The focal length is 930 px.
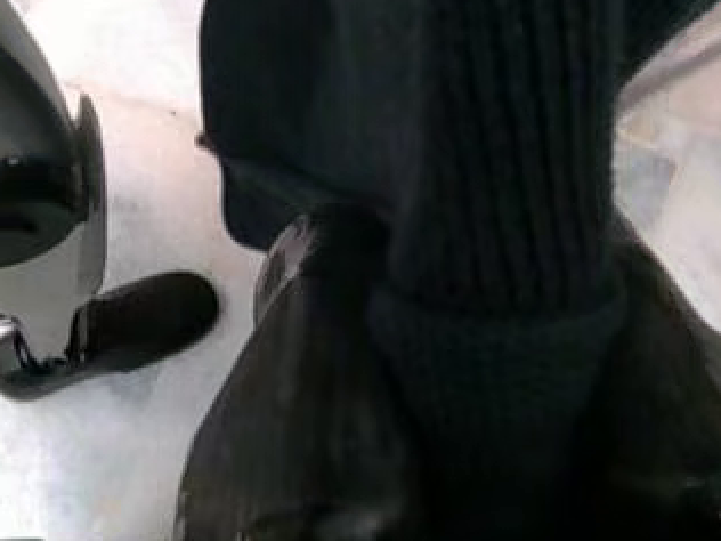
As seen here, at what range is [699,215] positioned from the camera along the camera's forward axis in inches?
32.98

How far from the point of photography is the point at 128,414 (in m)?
0.761

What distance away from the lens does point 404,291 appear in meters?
0.063

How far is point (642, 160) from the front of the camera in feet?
2.776

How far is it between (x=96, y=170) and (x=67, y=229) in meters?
0.035

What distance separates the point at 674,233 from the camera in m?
0.832

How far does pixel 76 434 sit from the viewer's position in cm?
75.7

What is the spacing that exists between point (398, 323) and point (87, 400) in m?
0.745

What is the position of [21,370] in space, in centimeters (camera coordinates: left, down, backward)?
(26.8, 7.9, -73.1)

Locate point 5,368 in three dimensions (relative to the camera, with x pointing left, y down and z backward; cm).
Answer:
(28.0, 7.7, -73.1)

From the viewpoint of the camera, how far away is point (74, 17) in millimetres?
862

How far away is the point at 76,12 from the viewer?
86.3 cm

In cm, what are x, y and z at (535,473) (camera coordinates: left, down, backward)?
(-1.2, 1.4, -6.2)

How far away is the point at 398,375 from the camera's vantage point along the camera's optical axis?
0.200 feet
